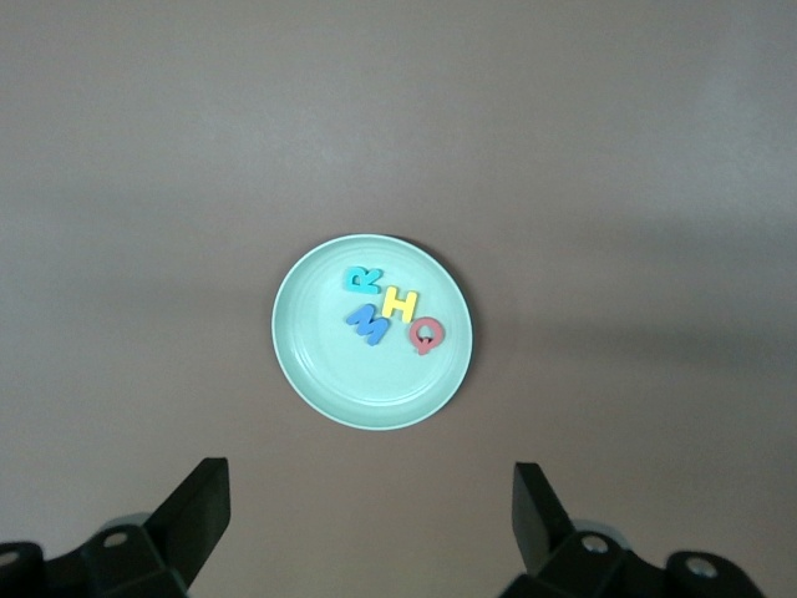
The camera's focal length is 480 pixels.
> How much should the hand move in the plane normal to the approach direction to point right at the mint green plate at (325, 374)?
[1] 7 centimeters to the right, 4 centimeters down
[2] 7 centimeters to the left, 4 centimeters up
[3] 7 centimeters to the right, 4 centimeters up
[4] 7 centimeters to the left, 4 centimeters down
4
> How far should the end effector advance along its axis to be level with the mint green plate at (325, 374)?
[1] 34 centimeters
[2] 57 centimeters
1
